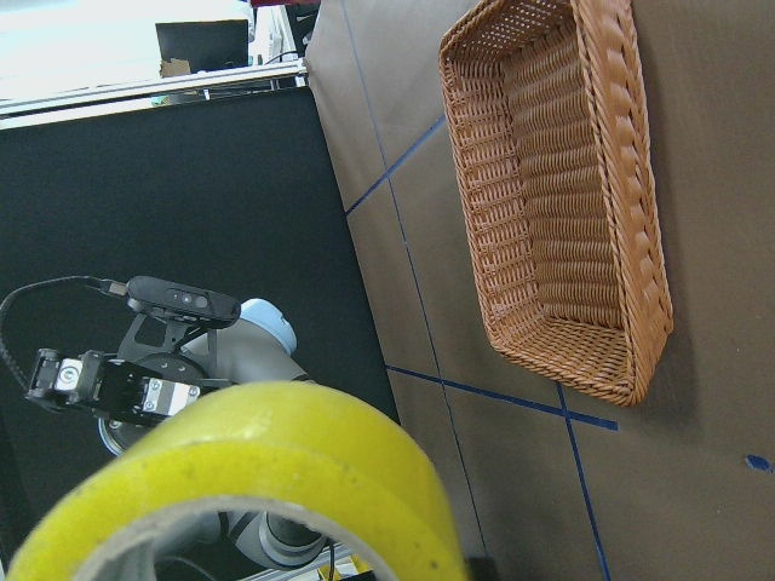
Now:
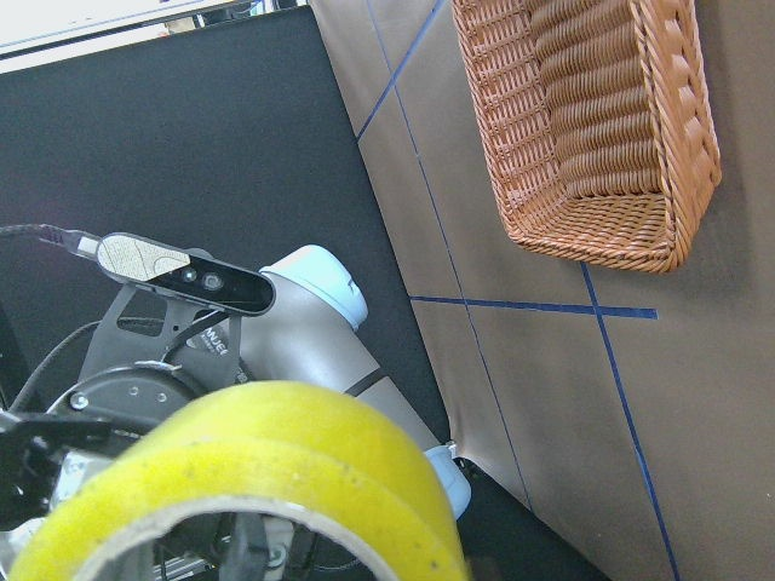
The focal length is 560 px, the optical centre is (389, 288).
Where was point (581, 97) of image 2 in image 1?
[560, 237]
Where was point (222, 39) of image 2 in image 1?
[226, 111]
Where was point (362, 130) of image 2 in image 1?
[352, 207]
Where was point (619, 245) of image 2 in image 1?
[588, 373]
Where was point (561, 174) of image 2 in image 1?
[539, 294]
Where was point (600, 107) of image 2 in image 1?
[575, 249]
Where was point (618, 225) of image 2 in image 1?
[587, 353]
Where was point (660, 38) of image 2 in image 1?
[626, 223]
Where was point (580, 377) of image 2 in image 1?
[547, 469]
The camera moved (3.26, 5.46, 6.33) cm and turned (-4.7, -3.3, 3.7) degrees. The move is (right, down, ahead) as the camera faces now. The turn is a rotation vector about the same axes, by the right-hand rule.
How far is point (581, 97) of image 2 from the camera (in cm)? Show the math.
In image 1: (560, 237)
Lens distortion: small
With the camera's turn undone = (560, 237) rotated by (4.7, 3.3, -3.7) degrees = (593, 176)
Disparity in y = 176 - 97 = 79 px
Pixels from centre = 176 - 288 = -112 px
Depth = (focal length × move down - pixels from centre × move ahead) / disparity = (560 × 5.46 - (-112) × 6.33) / 79 = (3057.6 - (-708.96)) / 79 = 3766.56 / 79 = 47.7 cm
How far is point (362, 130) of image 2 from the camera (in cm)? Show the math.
In image 1: (352, 207)
Lens distortion: small
With the camera's turn undone = (352, 207) rotated by (4.7, 3.3, -3.7) degrees = (377, 161)
Disparity in y = 161 - 130 = 31 px
Pixels from centre = 161 - 288 = -127 px
Depth = (focal length × move down - pixels from centre × move ahead) / disparity = (560 × 5.46 - (-127) × 6.33) / 31 = (3057.6 - (-803.91)) / 31 = 3861.51 / 31 = 124.6 cm
